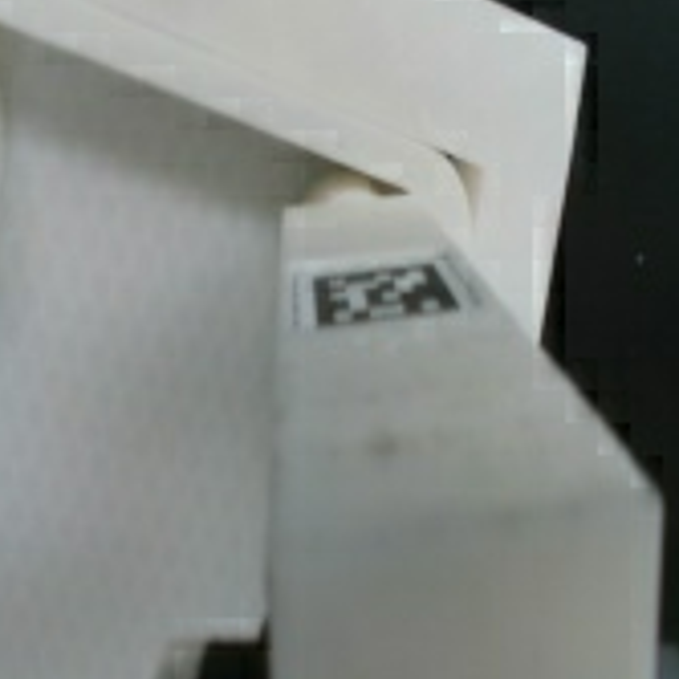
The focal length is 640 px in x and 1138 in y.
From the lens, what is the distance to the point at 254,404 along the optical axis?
178 millimetres

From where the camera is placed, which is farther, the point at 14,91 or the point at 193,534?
the point at 193,534

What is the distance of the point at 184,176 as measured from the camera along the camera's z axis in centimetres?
16.8

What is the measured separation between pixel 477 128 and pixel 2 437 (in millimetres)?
130

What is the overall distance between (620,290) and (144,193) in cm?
13.4

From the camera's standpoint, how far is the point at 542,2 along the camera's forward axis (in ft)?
0.561

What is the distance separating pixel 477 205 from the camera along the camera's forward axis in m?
0.149

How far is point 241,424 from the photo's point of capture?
0.586 feet

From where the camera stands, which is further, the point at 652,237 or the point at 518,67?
the point at 652,237

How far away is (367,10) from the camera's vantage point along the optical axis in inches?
5.53

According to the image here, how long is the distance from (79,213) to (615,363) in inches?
5.94

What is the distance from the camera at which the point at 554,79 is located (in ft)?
0.477

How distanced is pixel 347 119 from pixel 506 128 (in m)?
0.037

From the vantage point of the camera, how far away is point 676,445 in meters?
0.193

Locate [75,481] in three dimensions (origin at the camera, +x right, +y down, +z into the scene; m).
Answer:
(-0.071, 0.022, 0.177)

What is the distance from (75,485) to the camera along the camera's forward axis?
6.98 inches

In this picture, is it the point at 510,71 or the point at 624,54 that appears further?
the point at 624,54

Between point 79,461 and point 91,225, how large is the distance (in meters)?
0.036

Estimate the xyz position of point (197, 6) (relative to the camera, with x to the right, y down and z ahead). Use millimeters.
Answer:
(-30, -40, 138)

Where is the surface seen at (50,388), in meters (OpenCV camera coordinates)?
(-0.075, 0.007, 0.173)

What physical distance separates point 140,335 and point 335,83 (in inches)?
2.66
